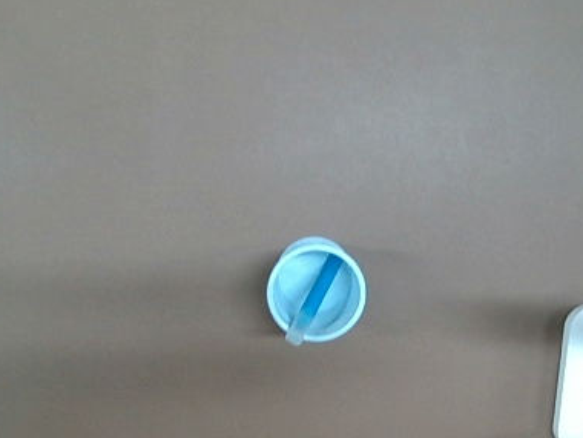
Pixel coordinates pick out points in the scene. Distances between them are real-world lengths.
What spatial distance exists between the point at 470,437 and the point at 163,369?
1.153 feet

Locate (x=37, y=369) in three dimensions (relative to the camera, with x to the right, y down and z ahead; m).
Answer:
(-0.280, 0.166, 0.648)

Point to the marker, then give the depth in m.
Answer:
(316, 294), 0.577 m

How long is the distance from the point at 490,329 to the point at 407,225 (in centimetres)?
14.8

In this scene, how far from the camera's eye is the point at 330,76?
24.75 inches

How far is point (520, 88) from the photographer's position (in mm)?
624

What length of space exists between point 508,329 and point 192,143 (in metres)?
0.395

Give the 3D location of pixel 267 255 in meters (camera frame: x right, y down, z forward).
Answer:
(-0.025, 0.040, 0.638)

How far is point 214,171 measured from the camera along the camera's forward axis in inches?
25.02

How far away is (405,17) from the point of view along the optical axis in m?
0.625

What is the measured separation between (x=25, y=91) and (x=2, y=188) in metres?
0.103

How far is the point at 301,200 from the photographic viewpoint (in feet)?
2.083

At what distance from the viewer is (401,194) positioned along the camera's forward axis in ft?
2.073

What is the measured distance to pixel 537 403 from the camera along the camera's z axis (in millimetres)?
637

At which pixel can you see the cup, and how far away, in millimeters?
(341, 312), 586 millimeters

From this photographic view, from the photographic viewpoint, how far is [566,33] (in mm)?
621
